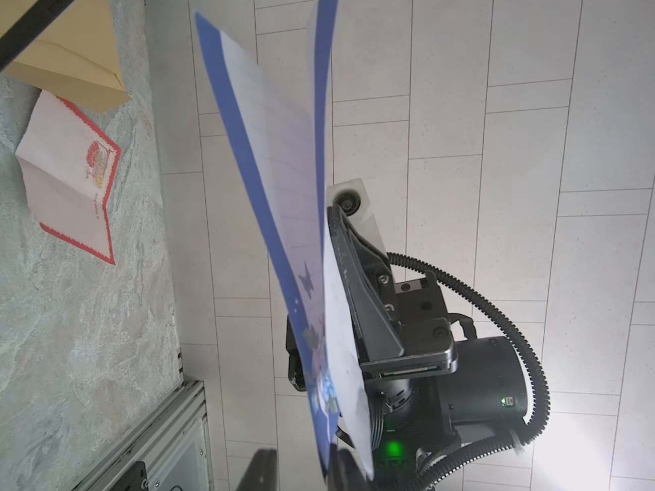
Quick check: the red-edged letter wider than 2 in?

yes

Can you tell how far the red-edged letter is from the camera?

16 in

